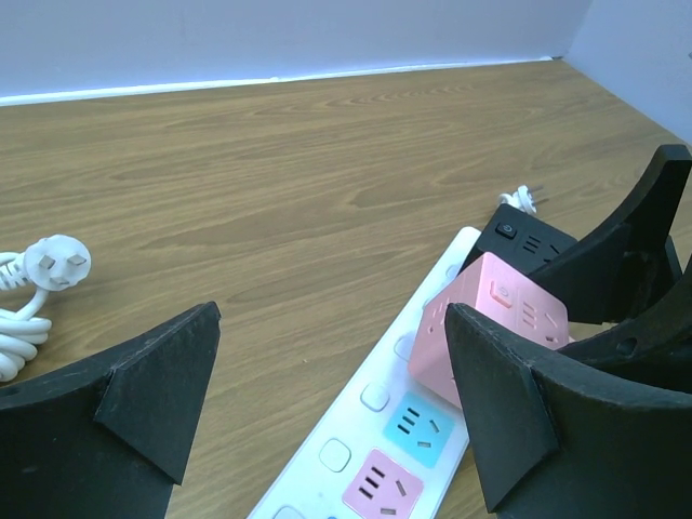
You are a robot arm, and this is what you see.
<question>How far do the arm's fingertips sit from the white power strip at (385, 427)?
1. 4.9 in
2. 2.4 in</question>
<answer>1</answer>
